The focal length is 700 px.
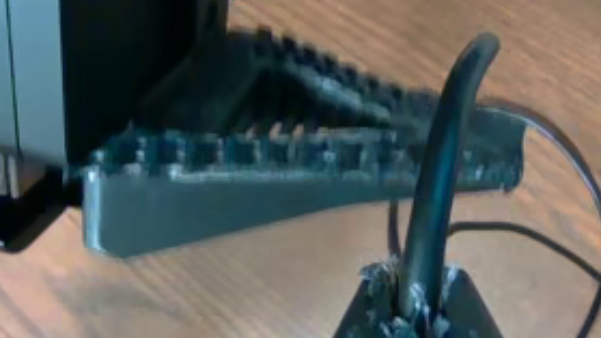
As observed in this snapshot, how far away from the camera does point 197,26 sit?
0.16 metres

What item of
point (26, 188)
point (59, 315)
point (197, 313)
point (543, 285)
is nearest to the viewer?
point (26, 188)

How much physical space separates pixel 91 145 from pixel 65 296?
46.0cm

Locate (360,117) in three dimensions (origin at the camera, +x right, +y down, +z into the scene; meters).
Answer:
(0.013, -0.011, 0.149)

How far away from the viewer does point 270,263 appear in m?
0.51

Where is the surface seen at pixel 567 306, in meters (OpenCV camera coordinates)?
(0.169, 0.087, 0.436)

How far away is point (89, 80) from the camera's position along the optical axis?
0.399 feet

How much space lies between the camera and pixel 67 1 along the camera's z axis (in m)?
0.11

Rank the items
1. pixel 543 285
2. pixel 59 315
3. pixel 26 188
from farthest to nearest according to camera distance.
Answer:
pixel 59 315
pixel 543 285
pixel 26 188

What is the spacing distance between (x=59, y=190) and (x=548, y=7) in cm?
41.4

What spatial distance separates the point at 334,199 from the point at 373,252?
36.3cm

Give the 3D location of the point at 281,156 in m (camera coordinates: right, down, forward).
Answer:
(-0.003, -0.003, 0.128)

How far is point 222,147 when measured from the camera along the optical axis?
12.9 centimetres

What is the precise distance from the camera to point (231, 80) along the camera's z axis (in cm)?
15.6

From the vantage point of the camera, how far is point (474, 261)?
460 mm

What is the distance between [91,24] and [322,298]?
0.39 meters

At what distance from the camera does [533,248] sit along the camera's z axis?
0.45 meters

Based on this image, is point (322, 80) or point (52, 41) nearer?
point (52, 41)

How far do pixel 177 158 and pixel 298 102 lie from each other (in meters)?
0.04

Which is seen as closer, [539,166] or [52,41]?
[52,41]

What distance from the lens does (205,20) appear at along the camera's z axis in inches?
6.39

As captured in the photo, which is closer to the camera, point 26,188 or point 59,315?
point 26,188

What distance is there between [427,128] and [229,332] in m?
0.40
